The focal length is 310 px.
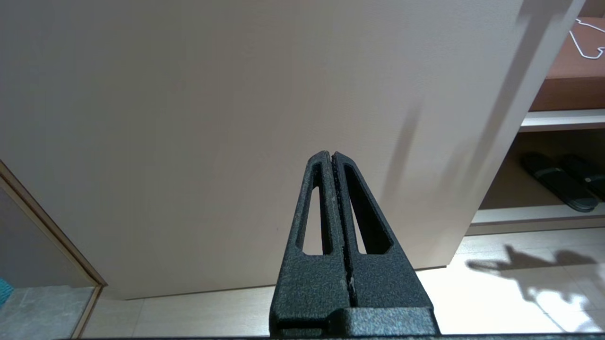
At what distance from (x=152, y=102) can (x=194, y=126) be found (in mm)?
70

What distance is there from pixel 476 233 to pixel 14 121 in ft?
3.769

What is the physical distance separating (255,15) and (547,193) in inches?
43.86

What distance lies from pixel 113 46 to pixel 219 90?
14.7cm

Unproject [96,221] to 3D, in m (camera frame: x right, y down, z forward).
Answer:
(-0.418, 0.095, 0.619)

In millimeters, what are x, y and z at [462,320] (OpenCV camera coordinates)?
(418, 382, 793)

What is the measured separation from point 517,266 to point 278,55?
36.10 inches

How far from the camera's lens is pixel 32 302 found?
2.722 feet

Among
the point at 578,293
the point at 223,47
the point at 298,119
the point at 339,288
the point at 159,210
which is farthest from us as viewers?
the point at 578,293

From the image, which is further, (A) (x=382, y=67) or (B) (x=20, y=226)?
(B) (x=20, y=226)

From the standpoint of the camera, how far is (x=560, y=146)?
3.827 ft

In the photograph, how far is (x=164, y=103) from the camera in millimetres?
470

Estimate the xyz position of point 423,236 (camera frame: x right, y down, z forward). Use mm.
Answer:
(308, 157, 778)

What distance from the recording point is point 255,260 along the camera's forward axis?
763 mm

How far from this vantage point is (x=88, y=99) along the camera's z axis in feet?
1.491

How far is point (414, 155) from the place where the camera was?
0.596 meters

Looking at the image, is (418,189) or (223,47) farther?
(418,189)

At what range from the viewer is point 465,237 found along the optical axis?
3.154 feet

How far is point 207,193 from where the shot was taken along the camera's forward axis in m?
0.600

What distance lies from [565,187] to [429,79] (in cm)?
86.3

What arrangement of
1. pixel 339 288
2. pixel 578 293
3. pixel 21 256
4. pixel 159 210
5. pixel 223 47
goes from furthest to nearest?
pixel 578 293, pixel 21 256, pixel 159 210, pixel 223 47, pixel 339 288

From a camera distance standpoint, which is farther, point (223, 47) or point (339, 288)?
point (223, 47)

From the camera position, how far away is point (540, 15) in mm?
448
